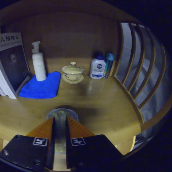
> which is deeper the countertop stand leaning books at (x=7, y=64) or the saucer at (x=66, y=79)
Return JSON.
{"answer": "saucer"}
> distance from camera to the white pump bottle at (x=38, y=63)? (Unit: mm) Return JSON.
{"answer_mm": 239}
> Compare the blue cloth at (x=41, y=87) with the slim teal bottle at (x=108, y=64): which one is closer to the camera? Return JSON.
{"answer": "blue cloth"}
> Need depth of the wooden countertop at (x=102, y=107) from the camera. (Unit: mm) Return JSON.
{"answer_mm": 215}
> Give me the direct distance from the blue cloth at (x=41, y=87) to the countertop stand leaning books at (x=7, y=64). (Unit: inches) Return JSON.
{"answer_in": 6}
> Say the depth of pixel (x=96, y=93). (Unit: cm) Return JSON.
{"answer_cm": 26}
